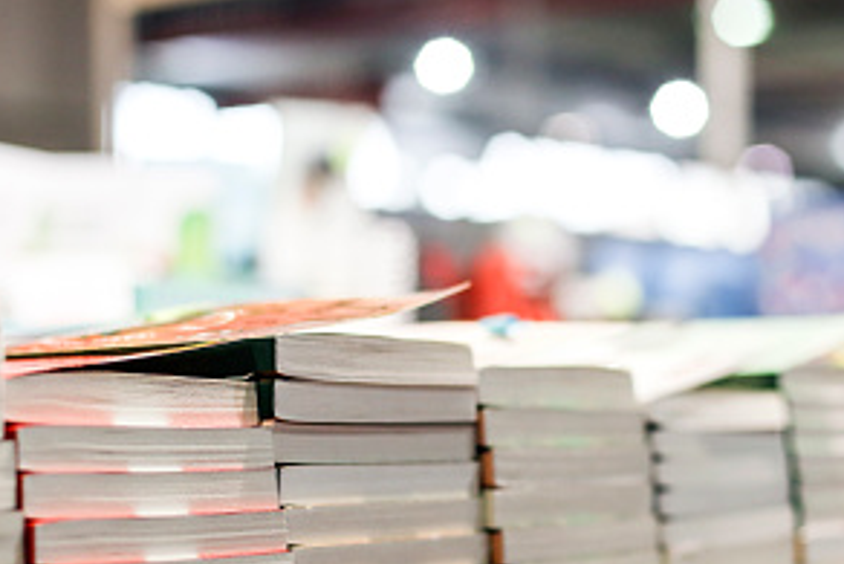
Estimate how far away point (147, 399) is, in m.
1.096
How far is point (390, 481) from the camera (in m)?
1.241
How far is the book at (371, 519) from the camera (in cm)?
123.6
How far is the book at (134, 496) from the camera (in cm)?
109.3
